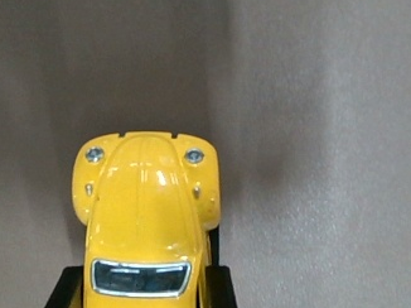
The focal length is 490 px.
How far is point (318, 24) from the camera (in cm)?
15.2
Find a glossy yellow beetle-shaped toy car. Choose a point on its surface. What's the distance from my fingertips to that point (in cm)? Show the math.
Where the fingertips would meet: pixel (147, 289), depth ≈ 16.4 cm
Glossy yellow beetle-shaped toy car: pixel (142, 280), depth ≈ 13.2 cm
Forward = object depth − fingertip depth = 13.2 − 16.4 = -3.2 cm
Right of the fingertips ≈ 0.1 cm
Down from the fingertips ≈ -1.4 cm
Distance = √(forward² + right² + down²) = √((-3.2)² + 0.1² + (-1.4)²) = 3.5 cm
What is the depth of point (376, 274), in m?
0.17
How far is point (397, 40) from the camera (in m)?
0.15
